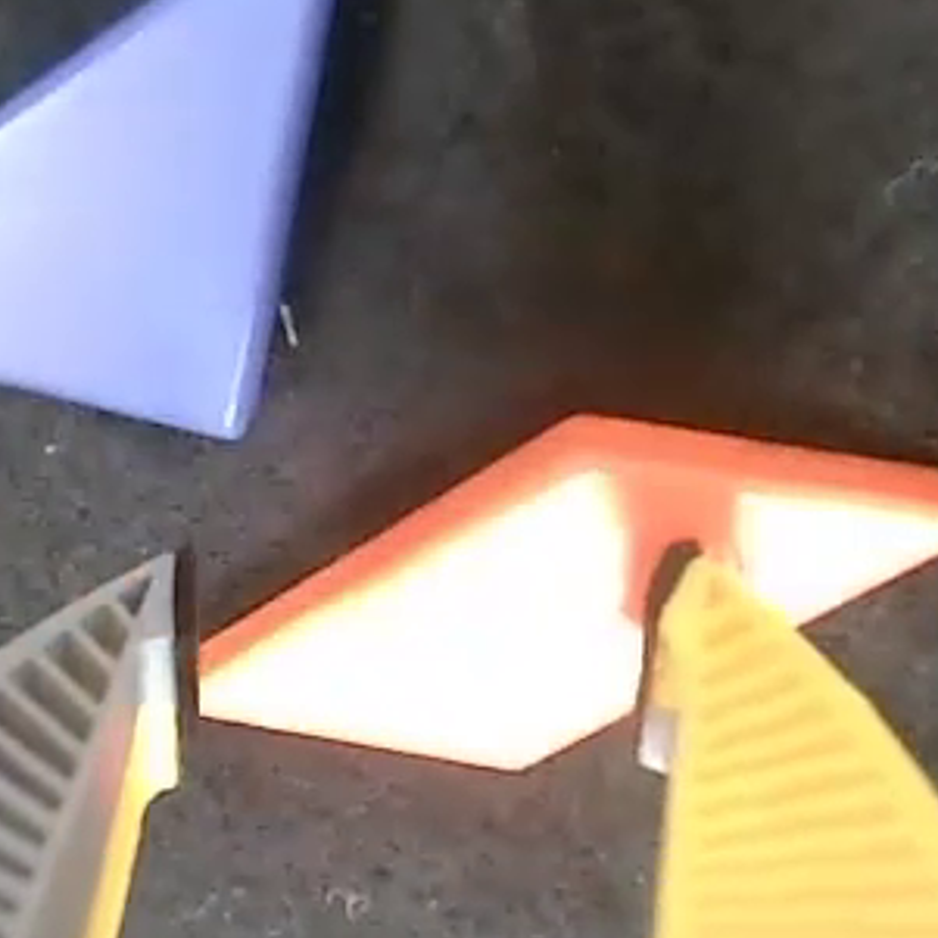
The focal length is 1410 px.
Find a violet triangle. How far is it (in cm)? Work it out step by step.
Position in the image: (98, 204)
Edges: (42, 80), (264, 388)
Size in the image = sqrt((264 - 42)**2 + (388 - 80)**2) = 380 px
True size ~ 3.4 cm
Distance = focal length * true size / size in the image = 1410 * 3.4 / 380 = 12.6 cm
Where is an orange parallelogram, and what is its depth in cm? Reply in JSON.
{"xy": [550, 606], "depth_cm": 12.9}
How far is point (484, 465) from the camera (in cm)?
13.2
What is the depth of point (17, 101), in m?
0.125
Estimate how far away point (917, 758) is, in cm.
13.4
